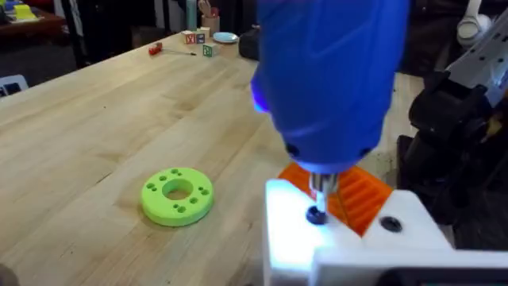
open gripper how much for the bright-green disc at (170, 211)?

8.6 centimeters.

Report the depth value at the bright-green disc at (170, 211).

33.7 centimeters.

